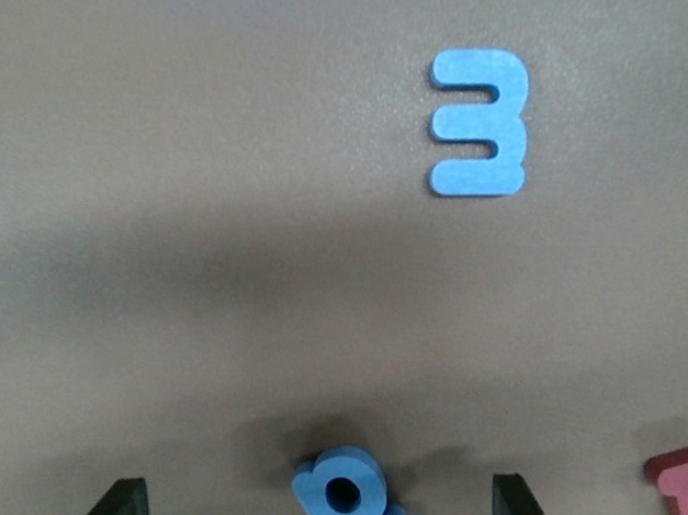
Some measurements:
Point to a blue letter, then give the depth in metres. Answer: column 348, row 503, 0.16 metres
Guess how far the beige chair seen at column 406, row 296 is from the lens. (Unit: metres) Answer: beige chair not found
